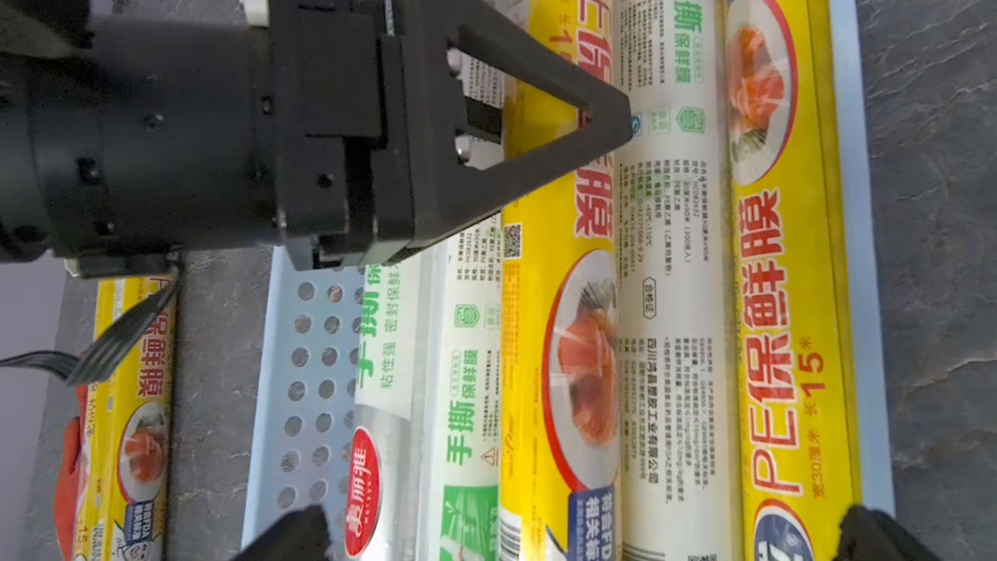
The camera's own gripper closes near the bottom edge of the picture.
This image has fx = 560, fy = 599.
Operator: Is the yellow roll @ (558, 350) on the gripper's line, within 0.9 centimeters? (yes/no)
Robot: no
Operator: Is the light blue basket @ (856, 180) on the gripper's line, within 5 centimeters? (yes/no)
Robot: no
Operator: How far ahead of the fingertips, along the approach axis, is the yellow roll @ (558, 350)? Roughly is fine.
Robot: 8 centimeters
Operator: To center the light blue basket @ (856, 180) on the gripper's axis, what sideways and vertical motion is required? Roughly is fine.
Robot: right by 7 centimeters; up by 4 centimeters
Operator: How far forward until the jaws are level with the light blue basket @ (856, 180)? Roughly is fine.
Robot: 7 centimeters
